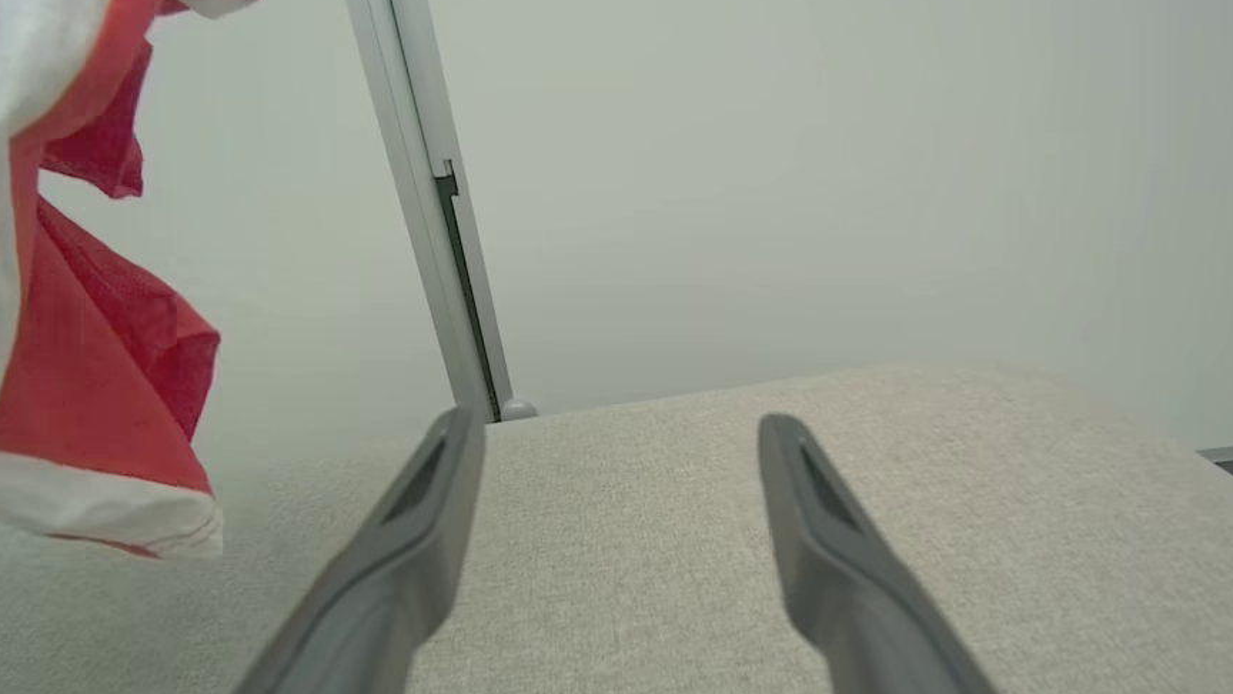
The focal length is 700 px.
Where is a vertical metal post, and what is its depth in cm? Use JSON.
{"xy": [421, 173], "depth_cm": 65.1}
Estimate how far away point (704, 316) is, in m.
0.721
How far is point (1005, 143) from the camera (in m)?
0.656
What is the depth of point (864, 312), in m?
0.727
